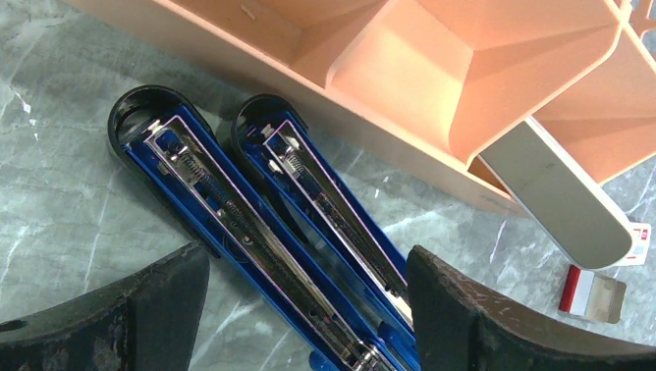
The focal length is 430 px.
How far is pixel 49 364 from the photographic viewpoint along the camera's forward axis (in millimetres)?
61

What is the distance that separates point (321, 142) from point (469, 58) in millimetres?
80

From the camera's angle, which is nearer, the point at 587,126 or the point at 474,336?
the point at 474,336

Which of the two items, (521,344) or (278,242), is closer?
(521,344)

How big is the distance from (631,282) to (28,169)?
486 millimetres

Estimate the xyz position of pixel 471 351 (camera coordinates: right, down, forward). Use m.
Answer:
(0.029, 0.033, 0.083)

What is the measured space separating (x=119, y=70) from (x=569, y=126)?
0.226 metres

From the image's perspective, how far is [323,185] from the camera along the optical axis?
165mm

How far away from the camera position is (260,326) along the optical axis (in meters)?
0.183

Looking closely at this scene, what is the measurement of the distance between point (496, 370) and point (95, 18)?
15.1 centimetres

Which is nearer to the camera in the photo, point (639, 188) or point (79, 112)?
point (79, 112)

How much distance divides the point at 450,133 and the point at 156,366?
0.503 feet

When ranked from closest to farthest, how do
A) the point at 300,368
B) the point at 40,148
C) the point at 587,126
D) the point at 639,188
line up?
the point at 40,148 → the point at 300,368 → the point at 587,126 → the point at 639,188

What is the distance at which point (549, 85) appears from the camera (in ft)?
0.543

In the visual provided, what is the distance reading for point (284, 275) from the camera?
16.2cm

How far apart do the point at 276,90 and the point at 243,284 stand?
0.081 metres

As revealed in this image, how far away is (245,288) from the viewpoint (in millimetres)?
177

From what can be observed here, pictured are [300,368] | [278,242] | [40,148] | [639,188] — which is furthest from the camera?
[639,188]

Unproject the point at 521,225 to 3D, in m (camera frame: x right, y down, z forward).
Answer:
(0.132, 0.027, 0.288)

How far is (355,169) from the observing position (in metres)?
0.204

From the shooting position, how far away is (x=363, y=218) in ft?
0.577

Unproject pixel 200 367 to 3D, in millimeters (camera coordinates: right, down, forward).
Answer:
(-52, 75, 169)

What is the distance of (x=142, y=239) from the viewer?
6.01 inches
